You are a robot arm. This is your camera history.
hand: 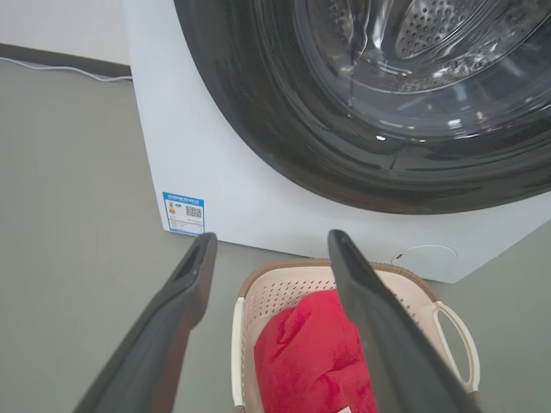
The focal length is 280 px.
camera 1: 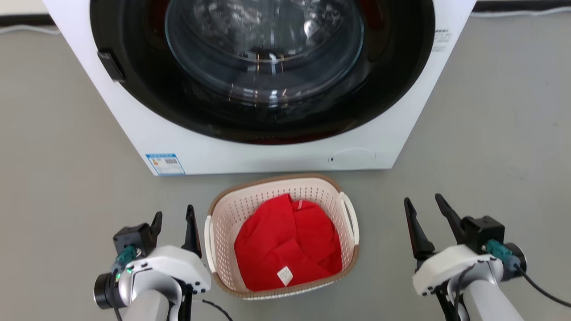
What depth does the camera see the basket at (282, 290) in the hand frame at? 463 millimetres
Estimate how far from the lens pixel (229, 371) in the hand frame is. 446 millimetres
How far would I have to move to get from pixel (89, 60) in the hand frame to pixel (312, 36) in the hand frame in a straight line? 1145 millimetres
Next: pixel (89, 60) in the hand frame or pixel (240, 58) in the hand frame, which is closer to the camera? pixel (240, 58) in the hand frame
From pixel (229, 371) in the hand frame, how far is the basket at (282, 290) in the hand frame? 158 millimetres
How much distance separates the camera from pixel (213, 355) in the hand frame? 460 millimetres
